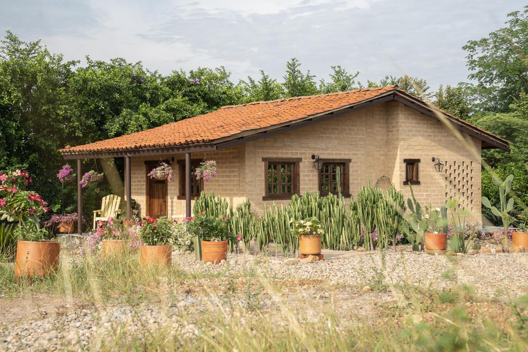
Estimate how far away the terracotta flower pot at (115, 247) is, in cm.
839.1
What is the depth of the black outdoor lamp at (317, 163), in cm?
1311.7
